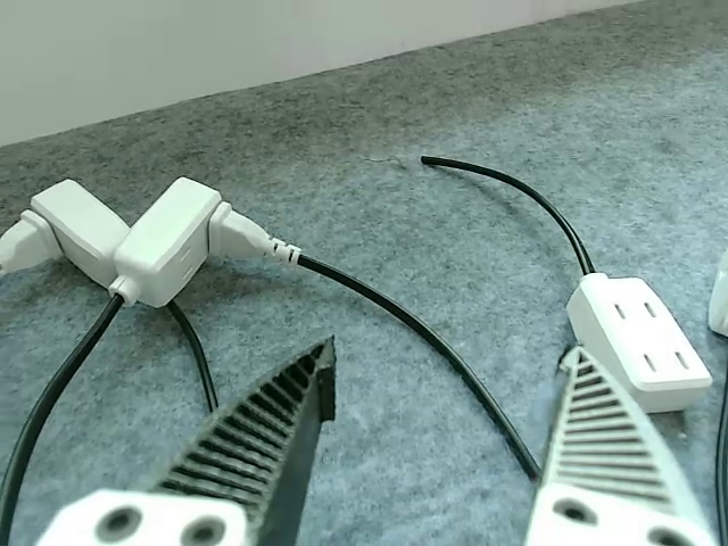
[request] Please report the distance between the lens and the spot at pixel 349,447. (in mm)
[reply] 174
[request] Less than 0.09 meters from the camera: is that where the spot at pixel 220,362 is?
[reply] No
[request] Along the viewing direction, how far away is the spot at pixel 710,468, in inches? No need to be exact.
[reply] 7
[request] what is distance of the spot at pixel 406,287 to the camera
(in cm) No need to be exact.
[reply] 22
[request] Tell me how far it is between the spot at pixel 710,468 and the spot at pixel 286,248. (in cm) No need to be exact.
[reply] 17
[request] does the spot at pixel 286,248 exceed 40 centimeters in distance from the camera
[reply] No
